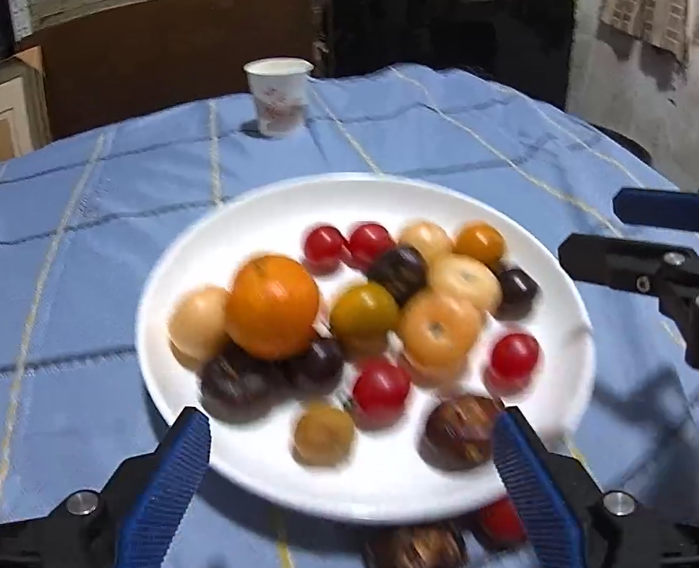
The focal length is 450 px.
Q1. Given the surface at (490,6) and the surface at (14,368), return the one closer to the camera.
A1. surface at (14,368)

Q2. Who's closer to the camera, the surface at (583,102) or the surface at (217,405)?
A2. surface at (217,405)

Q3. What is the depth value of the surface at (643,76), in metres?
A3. 1.241

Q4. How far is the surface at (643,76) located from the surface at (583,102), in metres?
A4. 0.324

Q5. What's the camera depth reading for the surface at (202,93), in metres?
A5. 1.176

